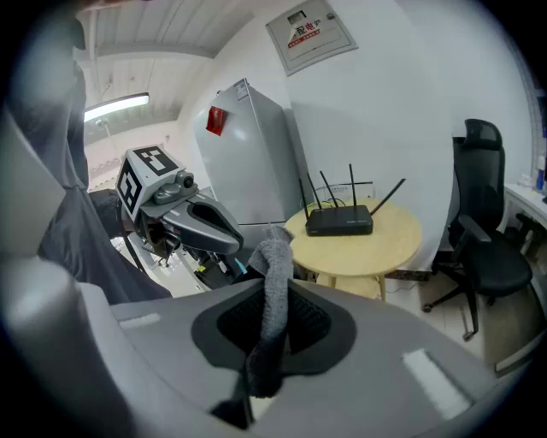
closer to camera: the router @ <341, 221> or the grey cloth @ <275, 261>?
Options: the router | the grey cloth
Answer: the grey cloth
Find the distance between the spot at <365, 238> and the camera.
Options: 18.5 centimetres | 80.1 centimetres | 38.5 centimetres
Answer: 38.5 centimetres
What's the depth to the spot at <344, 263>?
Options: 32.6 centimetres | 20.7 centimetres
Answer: 32.6 centimetres
